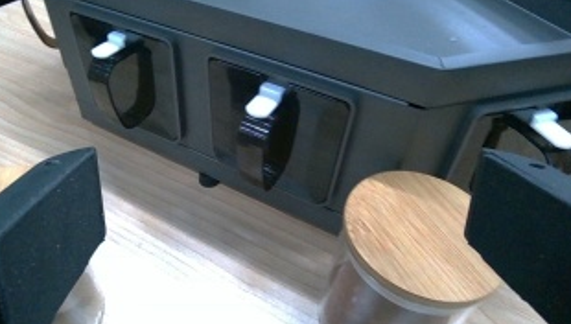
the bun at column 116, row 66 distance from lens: Can't see any bun.
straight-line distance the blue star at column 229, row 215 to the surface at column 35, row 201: Not in this picture.
